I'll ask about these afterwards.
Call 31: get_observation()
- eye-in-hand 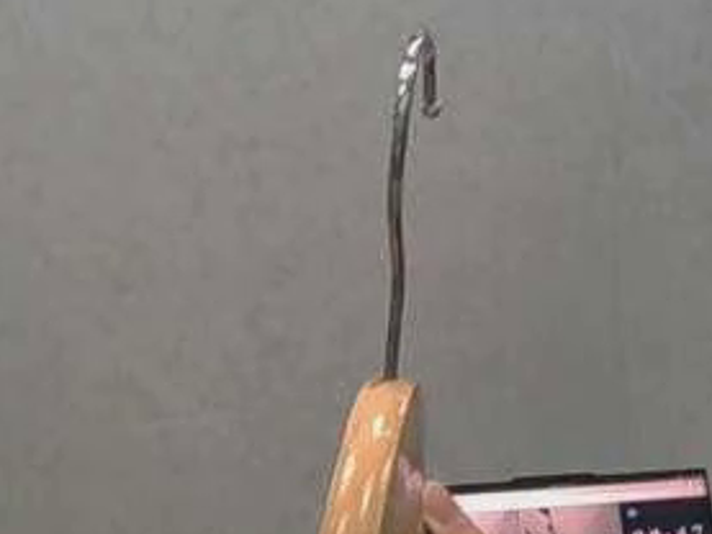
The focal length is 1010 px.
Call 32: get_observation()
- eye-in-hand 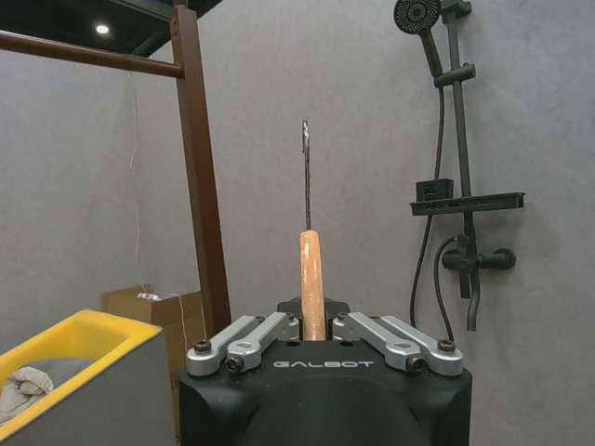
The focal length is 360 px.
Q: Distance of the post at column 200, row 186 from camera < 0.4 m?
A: No.
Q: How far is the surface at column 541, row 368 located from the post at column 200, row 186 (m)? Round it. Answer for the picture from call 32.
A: 1.0
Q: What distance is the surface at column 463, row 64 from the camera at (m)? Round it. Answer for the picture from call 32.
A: 1.0
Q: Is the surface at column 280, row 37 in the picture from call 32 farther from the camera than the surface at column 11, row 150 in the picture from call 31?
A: Yes.
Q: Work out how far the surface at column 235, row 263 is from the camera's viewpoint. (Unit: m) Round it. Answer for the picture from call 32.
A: 1.8
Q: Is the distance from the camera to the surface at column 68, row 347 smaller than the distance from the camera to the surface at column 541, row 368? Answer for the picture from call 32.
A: No.
